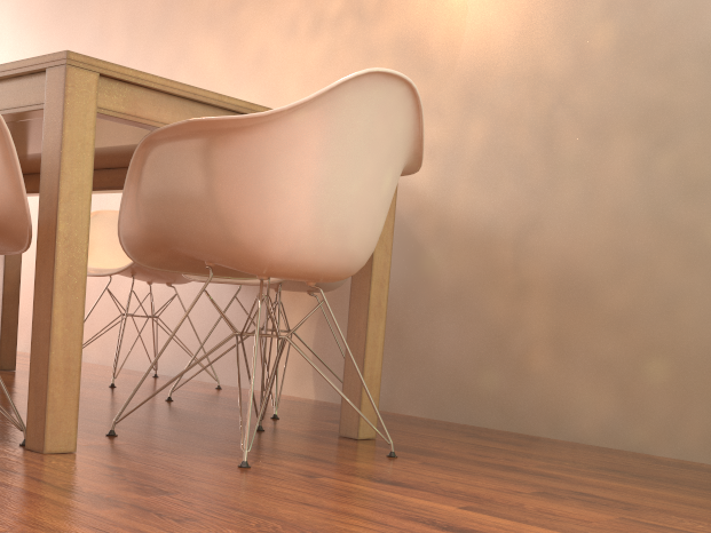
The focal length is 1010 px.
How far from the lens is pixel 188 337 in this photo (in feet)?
14.8

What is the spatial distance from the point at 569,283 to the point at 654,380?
1.39 feet

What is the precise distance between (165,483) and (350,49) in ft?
8.20

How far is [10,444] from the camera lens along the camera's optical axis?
2.14 metres

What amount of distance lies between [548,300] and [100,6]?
9.91ft

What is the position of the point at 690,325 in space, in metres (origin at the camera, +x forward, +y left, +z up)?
(2.93, -0.97, -0.17)

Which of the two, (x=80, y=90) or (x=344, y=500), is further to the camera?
(x=80, y=90)

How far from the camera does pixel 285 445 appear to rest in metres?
2.49

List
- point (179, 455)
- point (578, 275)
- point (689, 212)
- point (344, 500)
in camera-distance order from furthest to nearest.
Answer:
point (578, 275), point (689, 212), point (179, 455), point (344, 500)

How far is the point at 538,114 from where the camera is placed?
133 inches

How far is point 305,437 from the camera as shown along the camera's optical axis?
2692mm

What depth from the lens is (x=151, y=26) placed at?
16.0ft

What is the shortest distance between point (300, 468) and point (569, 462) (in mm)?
840

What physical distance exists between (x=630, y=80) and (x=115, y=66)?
1.67 metres

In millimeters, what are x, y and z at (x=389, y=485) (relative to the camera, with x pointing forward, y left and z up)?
(2004, -69, -441)

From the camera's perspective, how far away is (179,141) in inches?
88.8

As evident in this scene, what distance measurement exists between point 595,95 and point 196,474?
6.26ft

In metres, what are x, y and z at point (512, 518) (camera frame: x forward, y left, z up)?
(1.75, -0.28, -0.45)

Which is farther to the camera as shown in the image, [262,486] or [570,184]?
[570,184]

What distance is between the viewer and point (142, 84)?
221 centimetres

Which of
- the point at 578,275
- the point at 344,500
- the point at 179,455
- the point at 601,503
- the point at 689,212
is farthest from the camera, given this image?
the point at 578,275

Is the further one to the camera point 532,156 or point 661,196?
point 532,156

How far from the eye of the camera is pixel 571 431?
3.16 metres
